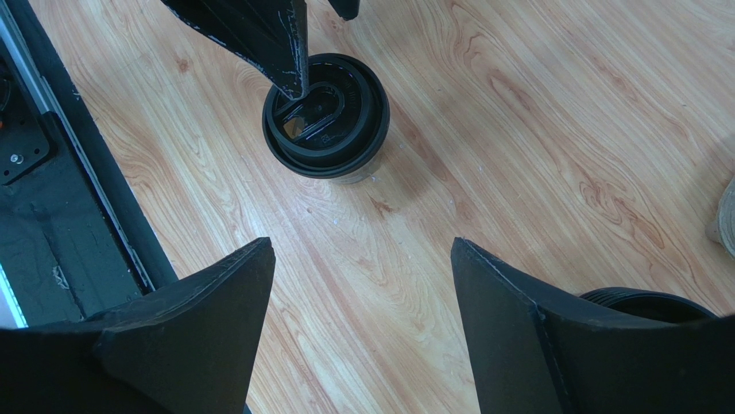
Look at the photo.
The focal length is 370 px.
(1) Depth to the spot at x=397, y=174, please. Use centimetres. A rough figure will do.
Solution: 35 cm.
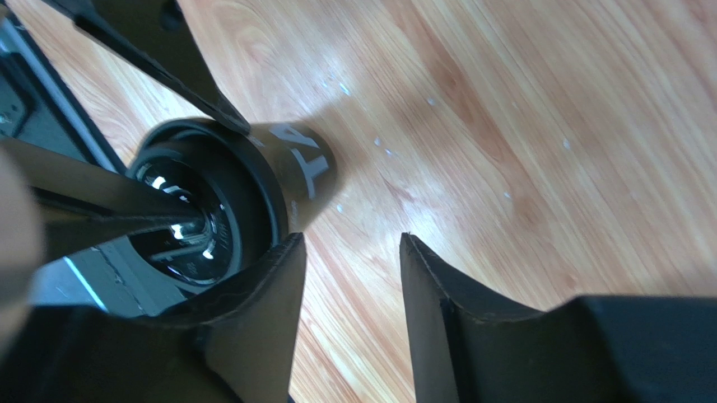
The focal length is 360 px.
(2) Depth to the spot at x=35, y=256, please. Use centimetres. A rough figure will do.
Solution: 8 cm.
